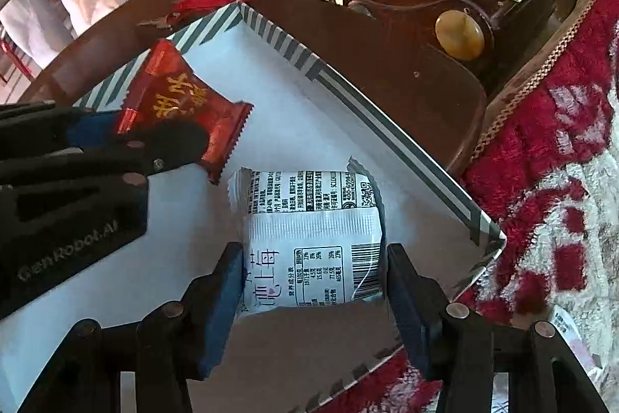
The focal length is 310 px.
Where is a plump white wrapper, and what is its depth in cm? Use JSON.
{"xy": [313, 246], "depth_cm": 10.9}
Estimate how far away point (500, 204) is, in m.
0.162
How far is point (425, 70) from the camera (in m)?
0.195
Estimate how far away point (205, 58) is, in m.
0.205
